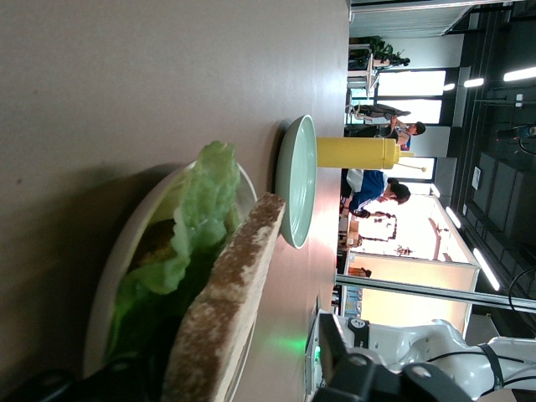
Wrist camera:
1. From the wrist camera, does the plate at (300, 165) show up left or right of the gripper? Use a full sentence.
In the photo, the plate at (300, 165) is found to the right of the gripper.
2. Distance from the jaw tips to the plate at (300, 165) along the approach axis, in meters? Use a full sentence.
The plate at (300, 165) lies ahead of the gripper tips, along the gripper axis, by 0.399 meters.
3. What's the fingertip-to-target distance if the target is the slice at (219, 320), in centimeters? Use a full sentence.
The distance separating the slice at (219, 320) from the fingertips is 6.4 centimeters.
